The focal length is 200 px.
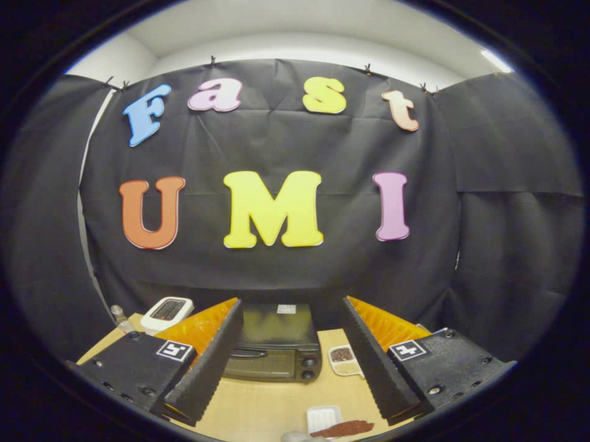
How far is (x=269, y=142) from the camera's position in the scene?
68.2 cm

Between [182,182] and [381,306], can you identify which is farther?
[381,306]

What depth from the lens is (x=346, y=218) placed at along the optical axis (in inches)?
27.80

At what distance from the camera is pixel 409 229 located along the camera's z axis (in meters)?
0.718

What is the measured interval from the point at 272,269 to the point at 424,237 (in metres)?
0.651

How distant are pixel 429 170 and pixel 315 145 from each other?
21.25 inches

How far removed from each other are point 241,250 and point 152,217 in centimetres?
39.0

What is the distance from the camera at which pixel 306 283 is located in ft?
2.230

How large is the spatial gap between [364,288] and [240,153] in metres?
0.758

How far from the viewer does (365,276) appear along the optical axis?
0.704 metres

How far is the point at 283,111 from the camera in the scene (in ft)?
2.219

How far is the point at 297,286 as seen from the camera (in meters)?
0.675

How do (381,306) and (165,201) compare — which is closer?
(165,201)

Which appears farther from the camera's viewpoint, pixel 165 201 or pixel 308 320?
pixel 165 201

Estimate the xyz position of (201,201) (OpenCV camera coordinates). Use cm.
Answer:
(-33.2, -8.3, 65.0)

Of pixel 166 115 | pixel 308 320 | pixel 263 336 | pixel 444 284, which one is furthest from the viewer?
pixel 444 284

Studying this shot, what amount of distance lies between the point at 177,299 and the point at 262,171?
0.608 m

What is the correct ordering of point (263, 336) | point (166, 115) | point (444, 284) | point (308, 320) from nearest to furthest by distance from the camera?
point (263, 336)
point (308, 320)
point (166, 115)
point (444, 284)

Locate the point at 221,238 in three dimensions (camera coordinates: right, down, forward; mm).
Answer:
(-257, 70, 658)

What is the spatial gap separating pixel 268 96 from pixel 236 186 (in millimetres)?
466

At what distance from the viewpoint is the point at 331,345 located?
51.9 centimetres

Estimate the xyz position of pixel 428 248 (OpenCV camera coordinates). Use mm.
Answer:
(589, 139, 723)

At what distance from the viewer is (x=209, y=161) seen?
2.146ft
